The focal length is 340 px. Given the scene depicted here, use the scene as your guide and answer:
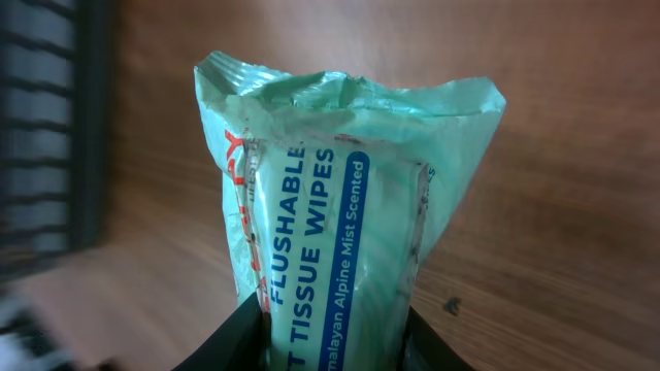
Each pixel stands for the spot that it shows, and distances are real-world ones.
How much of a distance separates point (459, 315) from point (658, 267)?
8.1 cm

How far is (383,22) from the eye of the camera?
0.586 feet

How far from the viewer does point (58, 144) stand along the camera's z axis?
1.073ft

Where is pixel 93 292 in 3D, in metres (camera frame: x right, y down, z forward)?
(-0.275, 0.127, 0.389)

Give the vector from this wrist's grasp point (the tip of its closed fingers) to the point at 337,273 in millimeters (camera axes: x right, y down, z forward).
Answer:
(2, -17, -30)

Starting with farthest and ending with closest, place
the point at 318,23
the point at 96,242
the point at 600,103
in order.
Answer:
the point at 96,242
the point at 318,23
the point at 600,103

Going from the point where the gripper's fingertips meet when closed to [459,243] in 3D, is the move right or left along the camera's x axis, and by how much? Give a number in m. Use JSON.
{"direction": "right", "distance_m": 0.067}

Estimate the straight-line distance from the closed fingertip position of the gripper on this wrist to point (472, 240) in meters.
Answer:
0.100

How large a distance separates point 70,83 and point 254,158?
0.357 metres

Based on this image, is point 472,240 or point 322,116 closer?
point 322,116

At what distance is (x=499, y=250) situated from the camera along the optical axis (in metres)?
0.158

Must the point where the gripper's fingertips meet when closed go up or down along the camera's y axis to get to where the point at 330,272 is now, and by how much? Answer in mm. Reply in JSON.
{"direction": "up", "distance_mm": 18}

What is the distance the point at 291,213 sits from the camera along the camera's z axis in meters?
0.065

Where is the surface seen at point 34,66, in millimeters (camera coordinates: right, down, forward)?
(-258, -104, 293)

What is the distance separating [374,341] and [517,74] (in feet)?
0.450

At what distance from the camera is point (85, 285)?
1.312 feet

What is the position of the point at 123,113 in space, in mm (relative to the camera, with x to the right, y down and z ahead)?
(-197, -68, 321)

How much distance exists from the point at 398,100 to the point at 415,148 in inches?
0.60

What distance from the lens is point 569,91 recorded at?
13.9 centimetres

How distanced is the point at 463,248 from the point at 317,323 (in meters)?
0.124

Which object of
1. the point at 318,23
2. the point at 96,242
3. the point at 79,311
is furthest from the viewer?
the point at 79,311

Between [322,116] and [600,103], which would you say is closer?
[322,116]

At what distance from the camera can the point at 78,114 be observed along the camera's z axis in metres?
0.335

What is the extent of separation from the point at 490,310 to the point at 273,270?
0.139m

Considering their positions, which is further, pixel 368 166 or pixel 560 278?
pixel 560 278

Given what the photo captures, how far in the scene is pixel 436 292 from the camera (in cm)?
17.5

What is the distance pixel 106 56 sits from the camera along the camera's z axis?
0.330m
